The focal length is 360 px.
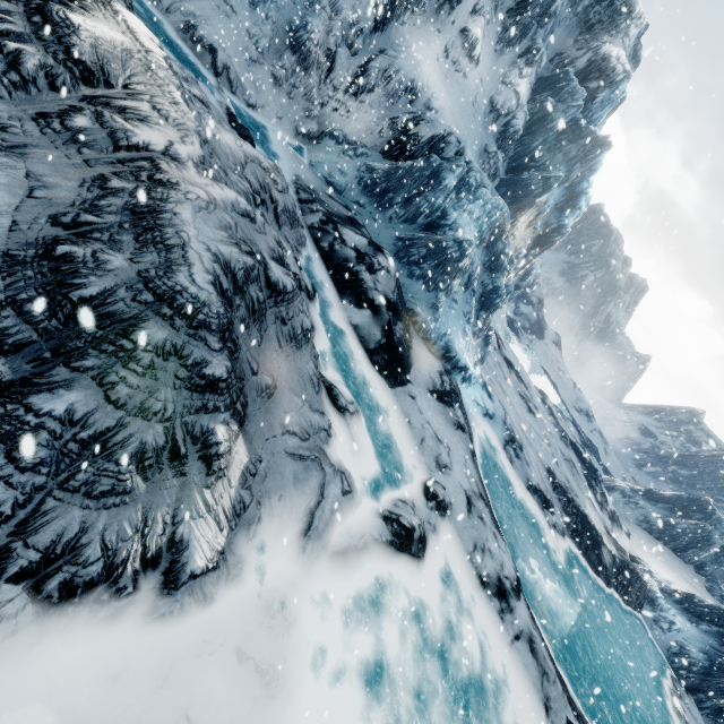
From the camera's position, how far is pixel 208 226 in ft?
15.9

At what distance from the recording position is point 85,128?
15.0ft

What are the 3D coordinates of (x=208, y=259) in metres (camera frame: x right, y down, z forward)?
(-1.92, -1.28, 4.53)

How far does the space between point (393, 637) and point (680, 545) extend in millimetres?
40628

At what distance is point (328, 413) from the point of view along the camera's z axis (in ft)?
24.1

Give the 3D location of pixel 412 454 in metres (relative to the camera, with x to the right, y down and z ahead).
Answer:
(1.30, 2.38, 9.36)

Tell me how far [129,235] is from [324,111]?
14.7 m

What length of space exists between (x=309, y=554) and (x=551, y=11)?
1499 inches

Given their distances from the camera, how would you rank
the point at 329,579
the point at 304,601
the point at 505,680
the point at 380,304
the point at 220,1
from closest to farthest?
the point at 304,601 < the point at 329,579 < the point at 505,680 < the point at 380,304 < the point at 220,1

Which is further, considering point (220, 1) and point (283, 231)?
point (220, 1)

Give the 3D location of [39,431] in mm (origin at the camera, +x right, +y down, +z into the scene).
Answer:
(-2783, 599, 3119)

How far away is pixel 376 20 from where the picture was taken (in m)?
16.1

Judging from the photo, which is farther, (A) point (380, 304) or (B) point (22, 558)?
(A) point (380, 304)

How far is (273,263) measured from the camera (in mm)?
6344

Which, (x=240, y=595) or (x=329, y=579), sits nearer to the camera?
(x=240, y=595)

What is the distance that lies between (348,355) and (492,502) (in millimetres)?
7494

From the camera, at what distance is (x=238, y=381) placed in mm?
4816

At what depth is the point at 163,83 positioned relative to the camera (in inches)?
226

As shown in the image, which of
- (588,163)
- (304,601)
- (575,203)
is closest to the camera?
(304,601)

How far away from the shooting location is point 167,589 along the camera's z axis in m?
3.66

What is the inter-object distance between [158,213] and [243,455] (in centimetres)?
320

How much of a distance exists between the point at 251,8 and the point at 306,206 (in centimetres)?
746

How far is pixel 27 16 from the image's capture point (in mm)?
4562
